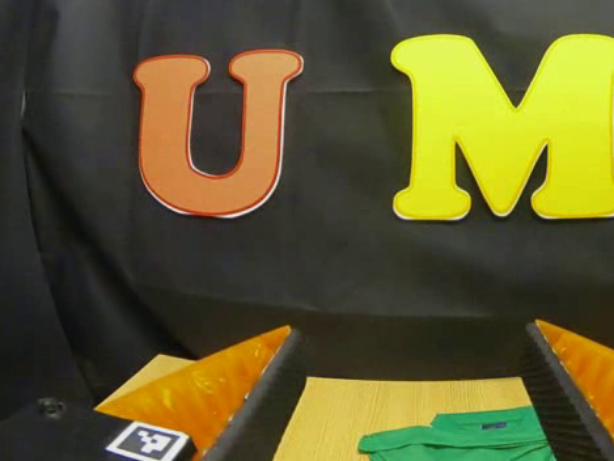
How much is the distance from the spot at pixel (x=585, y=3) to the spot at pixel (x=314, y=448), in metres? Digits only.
0.84
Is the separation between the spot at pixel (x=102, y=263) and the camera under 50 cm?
No
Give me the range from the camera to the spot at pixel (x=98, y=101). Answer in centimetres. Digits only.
70
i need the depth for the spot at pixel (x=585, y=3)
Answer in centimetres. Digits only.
41
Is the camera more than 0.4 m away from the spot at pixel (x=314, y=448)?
Yes
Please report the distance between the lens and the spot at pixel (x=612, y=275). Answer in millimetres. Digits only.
531
